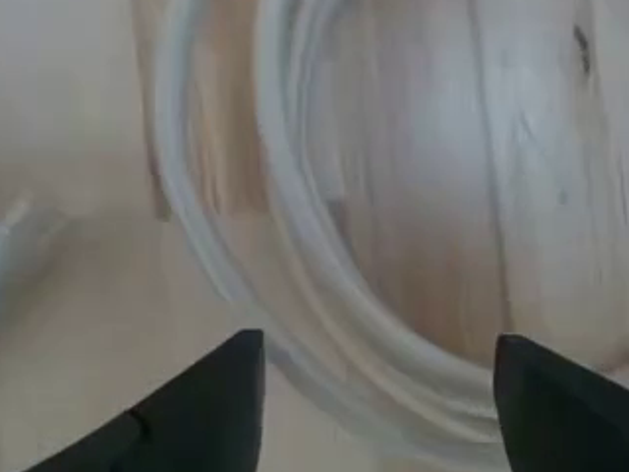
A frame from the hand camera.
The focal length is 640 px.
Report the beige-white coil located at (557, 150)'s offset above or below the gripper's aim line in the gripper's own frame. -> Up 25 millimeters.
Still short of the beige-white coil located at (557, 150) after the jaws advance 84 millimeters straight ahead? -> No.
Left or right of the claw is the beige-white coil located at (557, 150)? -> Right.
